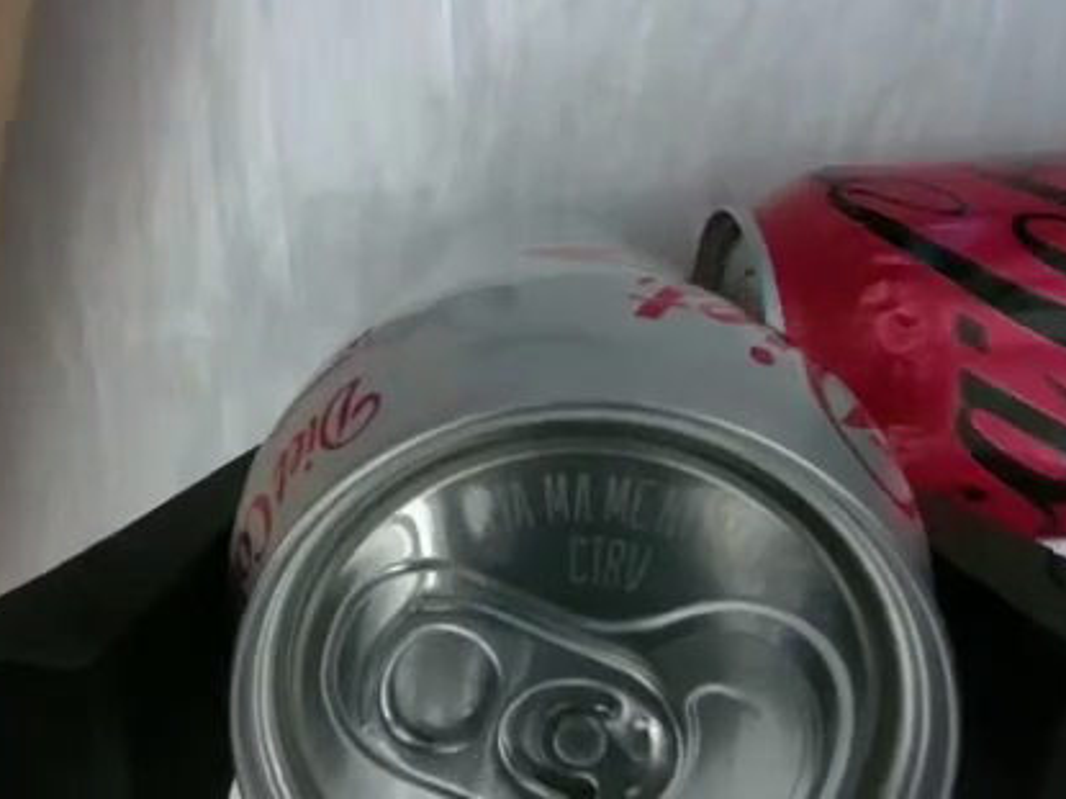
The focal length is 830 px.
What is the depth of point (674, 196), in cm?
17.5
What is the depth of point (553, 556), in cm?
6.4
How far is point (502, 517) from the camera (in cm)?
6.4
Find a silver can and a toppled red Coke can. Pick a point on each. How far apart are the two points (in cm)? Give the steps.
Silver can: at (584, 571), depth ≈ 6.4 cm
Toppled red Coke can: at (1008, 294), depth ≈ 11.5 cm
Difference in the image plane ≈ 7.4 cm
Depth difference = 11.5 − 6.4 = 5.1 cm
Distance = √(difference in the image plane² + depth difference²) = √(7.4² + 5.1²) = 9.0 cm
